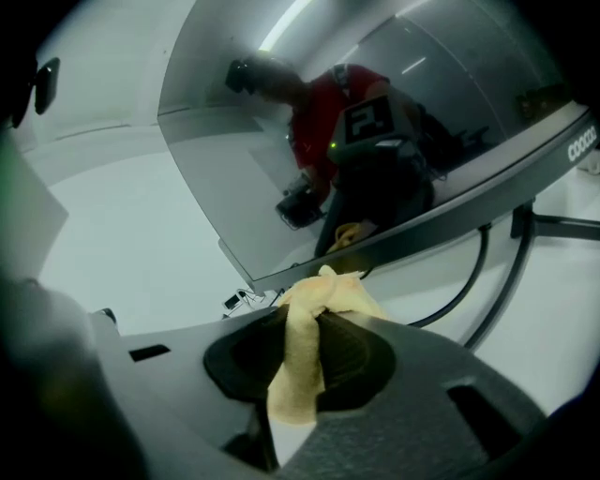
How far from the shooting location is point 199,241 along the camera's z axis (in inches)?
39.35

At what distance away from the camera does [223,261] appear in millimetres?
1036

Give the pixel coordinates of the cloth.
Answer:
[302, 361]

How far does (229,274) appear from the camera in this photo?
101.2 cm

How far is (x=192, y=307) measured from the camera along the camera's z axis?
2.513ft

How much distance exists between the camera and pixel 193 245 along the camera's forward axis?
37.83 inches

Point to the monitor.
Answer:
(244, 170)

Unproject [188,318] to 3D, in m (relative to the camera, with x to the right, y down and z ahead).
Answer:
(-0.761, 0.564, 0.728)

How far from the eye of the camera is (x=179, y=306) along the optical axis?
727 millimetres

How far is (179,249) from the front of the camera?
0.882m

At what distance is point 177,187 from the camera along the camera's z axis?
111.7 cm

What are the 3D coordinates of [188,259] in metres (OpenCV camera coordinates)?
(-0.842, 0.179, 0.892)
